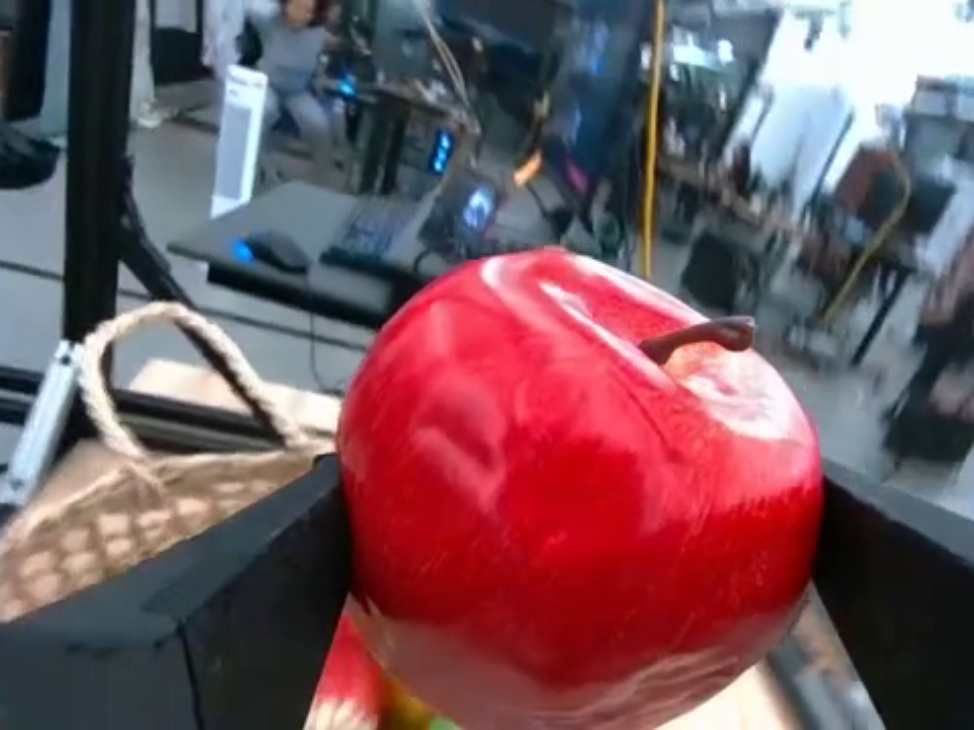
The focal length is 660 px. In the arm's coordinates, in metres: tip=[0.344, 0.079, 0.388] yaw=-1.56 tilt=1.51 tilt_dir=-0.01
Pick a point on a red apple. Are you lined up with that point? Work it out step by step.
Red apple: at (583, 477)
Where the gripper would land if it went straight down: (586, 482)
Gap right in the picture ≈ -0.008 m
Gap up in the picture ≈ -0.026 m
Picture right, in the arm's axes = (cos(yaw), sin(yaw)) = (cos(-1.56), sin(-1.56)) = (0.011, -1.000)
Picture up, in the arm's axes = (-sin(yaw), cos(yaw)) = (1.000, 0.011)
Move = gap right · picture right + gap up · picture up = -0.008 · (0.011, -1.000) + (-0.026) · (1.000, 0.011) = (-0.026, 0.008) m
Target = tip + move = (0.344, 0.079) + (-0.026, 0.008) = (0.318, 0.087) m
Distance to move = √((-0.026)² + 0.008²) = 0.027 m
Lined up (within 0.02 m)? 0.027 ≥ 0.02, so no
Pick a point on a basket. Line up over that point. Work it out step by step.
Basket: at (78, 538)
Where the gripper would land if it went straight down: (586, 482)
Gap right in the picture ≈ -0.190 m
Gap up in the picture ≈ 0.184 m, ignoring height (the point only appears below the landing spot because of the viewpoint)
Picture right, in the arm's axes = (cos(yaw), sin(yaw)) = (cos(-1.56), sin(-1.56)) = (0.011, -1.000)
Picture up, in the arm's axes = (-sin(yaw), cos(yaw)) = (1.000, 0.011)
Move = gap right · picture right + gap up · picture up = -0.190 · (0.011, -1.000) + 0.184 · (1.000, 0.011) = (0.182, 0.192) m
Target = tip + move = (0.344, 0.079) + (0.182, 0.192) = (0.526, 0.271) m
Distance to move = √(0.182² + 0.192²) = 0.265 m
Lined up before the move (within 0.02 m)? 0.265 ≥ 0.02, so no
